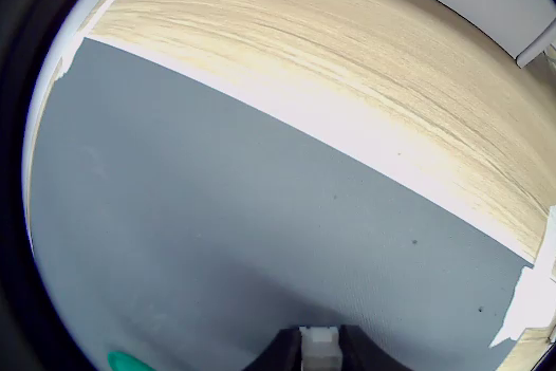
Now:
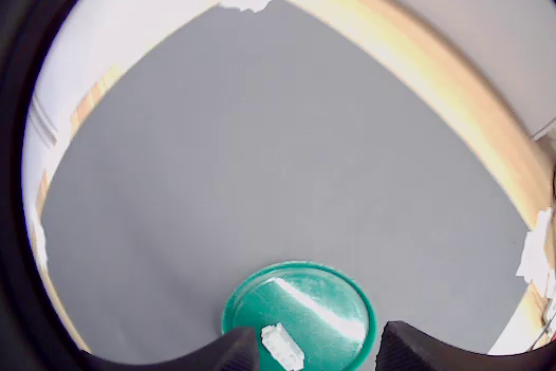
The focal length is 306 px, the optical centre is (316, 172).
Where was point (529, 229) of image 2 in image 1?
[526, 262]
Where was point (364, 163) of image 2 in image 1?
[119, 247]
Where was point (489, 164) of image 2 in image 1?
[399, 164]
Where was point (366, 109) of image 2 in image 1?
[111, 154]
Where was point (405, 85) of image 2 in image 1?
[169, 70]
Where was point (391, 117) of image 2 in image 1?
[140, 152]
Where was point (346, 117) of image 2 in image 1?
[95, 181]
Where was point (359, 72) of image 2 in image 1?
[112, 91]
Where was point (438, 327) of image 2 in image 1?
out of view
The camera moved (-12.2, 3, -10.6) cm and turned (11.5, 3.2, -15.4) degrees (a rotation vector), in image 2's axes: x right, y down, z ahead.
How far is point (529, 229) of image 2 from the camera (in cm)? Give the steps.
In image 1: (526, 262)
Lens distortion: too large to triangulate
Depth by eye ≈ 19.0 cm
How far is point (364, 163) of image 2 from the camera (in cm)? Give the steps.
In image 1: (119, 247)
Lens distortion: too large to triangulate
Depth by eye ≈ 18.4 cm
